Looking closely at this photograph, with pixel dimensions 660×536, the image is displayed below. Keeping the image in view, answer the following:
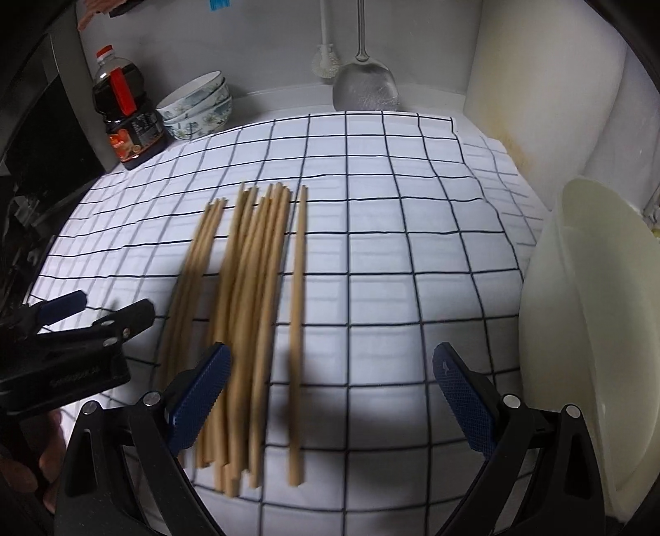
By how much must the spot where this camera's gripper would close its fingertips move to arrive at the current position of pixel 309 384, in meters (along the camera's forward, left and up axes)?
(0.011, 0.014, -0.025)

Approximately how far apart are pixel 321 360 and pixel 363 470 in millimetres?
72

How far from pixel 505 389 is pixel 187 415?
0.172 metres

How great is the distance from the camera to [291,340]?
154mm

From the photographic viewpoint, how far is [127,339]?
0.342 ft

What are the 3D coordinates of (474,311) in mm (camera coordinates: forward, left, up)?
(155, -99, -21)

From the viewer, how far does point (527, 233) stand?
0.189 m

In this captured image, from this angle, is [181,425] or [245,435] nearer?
[181,425]

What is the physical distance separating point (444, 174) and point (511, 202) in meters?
0.082

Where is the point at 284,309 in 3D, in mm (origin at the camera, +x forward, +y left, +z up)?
(167, 31, -19)

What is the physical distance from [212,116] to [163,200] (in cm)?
14.9

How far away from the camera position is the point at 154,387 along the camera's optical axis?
13.9 centimetres

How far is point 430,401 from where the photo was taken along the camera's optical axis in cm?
12.9

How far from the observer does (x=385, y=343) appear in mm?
151

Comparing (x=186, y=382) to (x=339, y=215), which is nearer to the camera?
(x=186, y=382)

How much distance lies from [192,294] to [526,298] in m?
0.245

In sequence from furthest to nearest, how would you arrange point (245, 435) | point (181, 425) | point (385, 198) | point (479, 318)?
point (385, 198) → point (479, 318) → point (245, 435) → point (181, 425)

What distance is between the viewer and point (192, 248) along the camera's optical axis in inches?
7.87

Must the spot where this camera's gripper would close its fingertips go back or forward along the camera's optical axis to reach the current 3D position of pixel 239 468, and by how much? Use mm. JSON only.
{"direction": "back", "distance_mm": 19}

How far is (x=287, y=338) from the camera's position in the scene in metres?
0.157

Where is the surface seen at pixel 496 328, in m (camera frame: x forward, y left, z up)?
(0.146, -0.114, -0.033)

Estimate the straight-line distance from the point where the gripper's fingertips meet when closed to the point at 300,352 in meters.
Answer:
0.031

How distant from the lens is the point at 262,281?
0.177m

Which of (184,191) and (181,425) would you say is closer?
(181,425)

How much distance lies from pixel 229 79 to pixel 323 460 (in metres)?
0.521

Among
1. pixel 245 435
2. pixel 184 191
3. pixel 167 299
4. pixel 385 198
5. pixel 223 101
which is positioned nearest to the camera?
pixel 245 435

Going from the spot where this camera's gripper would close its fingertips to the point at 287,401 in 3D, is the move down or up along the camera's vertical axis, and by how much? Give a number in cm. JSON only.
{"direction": "down", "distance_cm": 3.4}
